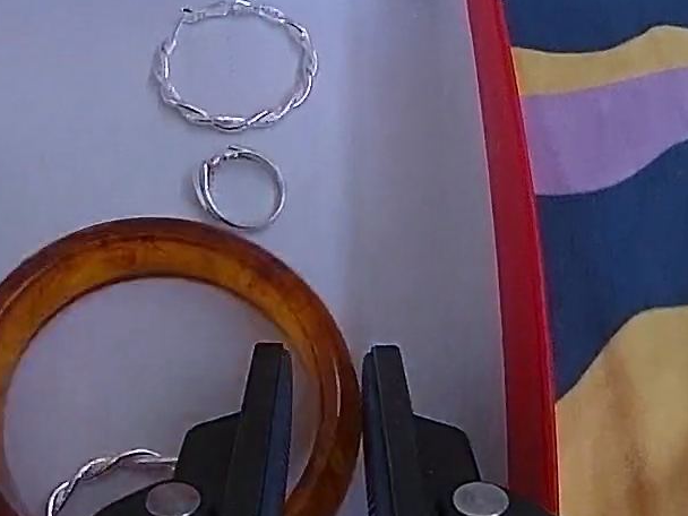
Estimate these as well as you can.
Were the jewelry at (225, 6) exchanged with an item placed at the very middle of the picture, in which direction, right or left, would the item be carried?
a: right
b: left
b
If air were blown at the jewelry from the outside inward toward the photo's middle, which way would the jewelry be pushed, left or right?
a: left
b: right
b
